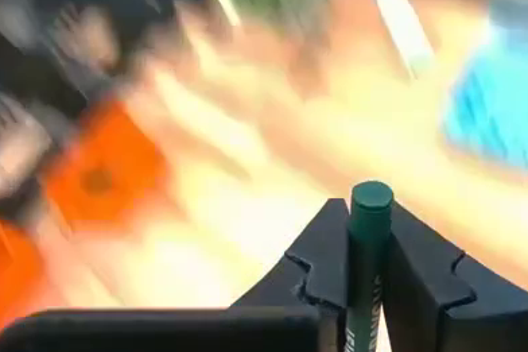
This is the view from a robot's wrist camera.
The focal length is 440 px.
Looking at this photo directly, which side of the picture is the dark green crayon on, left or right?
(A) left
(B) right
(B)
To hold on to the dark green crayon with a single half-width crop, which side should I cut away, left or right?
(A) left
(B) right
(A)
